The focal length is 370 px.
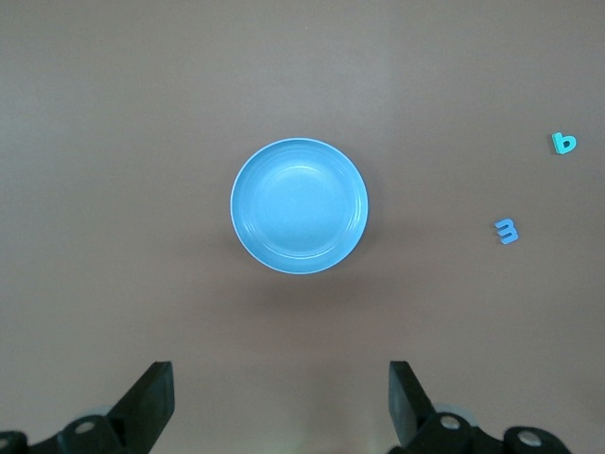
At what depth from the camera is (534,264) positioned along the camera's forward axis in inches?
21.96

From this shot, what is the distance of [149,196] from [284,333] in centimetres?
30.1

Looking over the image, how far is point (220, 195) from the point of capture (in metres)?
0.55

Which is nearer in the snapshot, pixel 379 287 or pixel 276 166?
pixel 276 166

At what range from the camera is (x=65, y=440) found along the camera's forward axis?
0.10 meters

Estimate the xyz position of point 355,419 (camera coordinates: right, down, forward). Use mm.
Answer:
(87, 324, 626)

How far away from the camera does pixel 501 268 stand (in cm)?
56.1

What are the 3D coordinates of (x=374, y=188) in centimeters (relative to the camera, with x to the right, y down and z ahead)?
(10.2, -6.3, 54.1)

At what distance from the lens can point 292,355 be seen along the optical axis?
60.3 cm

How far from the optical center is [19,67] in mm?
522

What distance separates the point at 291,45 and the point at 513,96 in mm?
317

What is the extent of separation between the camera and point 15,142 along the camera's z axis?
1.785 ft

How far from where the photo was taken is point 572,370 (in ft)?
1.95

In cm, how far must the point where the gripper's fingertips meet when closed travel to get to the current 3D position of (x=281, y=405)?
51.9

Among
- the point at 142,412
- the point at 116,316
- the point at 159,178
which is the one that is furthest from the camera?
the point at 116,316

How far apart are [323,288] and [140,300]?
0.977ft

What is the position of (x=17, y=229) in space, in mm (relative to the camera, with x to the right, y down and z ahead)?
(-455, -3, 573)

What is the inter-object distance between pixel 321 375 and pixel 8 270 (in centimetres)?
54.0

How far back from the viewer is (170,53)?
51.1 cm

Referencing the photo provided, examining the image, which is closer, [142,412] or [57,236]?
[142,412]

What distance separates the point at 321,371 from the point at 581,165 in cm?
50.2

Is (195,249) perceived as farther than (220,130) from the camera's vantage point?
Yes

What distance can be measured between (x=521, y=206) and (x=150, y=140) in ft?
1.83

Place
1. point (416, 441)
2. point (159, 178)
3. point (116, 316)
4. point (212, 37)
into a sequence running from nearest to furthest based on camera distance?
point (416, 441)
point (212, 37)
point (159, 178)
point (116, 316)

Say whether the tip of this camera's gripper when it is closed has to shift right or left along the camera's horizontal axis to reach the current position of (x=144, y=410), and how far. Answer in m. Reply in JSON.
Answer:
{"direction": "left", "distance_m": 0.044}

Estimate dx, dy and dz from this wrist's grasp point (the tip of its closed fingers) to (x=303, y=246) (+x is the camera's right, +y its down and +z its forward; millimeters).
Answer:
(8, -39, 391)

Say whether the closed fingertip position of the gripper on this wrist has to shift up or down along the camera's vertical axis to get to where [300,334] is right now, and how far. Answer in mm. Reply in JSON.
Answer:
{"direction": "down", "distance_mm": 105}
